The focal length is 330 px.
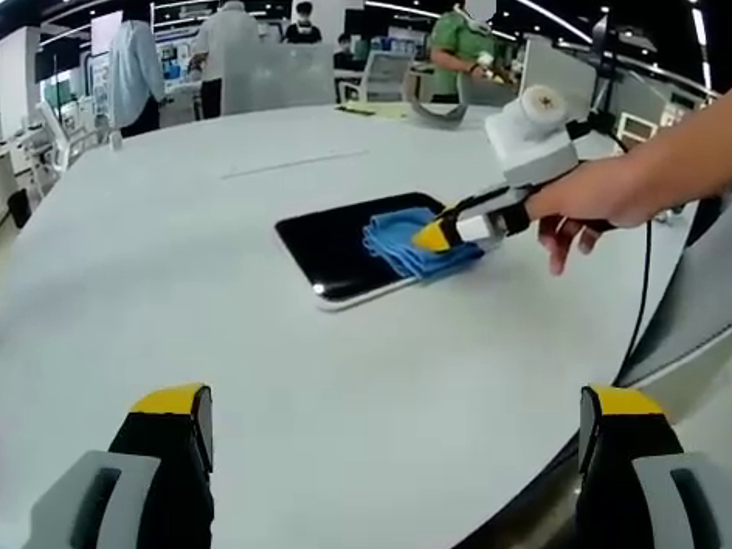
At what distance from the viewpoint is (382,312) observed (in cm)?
29.2

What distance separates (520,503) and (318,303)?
0.233 metres

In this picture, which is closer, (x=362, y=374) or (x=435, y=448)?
(x=435, y=448)

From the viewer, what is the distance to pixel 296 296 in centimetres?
30.3

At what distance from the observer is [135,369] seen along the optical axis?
0.217 m

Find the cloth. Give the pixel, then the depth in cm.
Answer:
[407,247], 34.2 cm

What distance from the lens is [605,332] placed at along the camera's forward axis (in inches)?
10.55

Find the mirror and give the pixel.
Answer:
(337, 247)

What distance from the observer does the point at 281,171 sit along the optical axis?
0.551 meters

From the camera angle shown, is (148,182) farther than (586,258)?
Yes

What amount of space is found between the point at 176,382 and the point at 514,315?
303 mm

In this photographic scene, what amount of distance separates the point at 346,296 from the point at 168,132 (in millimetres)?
921

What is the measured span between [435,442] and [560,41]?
7.214 metres

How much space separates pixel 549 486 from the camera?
160mm

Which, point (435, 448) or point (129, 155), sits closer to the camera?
point (435, 448)

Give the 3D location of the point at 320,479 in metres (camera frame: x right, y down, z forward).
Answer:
(-0.030, 0.127, 0.173)

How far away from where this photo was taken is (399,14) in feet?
15.546

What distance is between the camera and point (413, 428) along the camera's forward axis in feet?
0.669

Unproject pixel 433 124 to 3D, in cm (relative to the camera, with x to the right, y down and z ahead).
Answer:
(20.6, -46.0, 92.4)
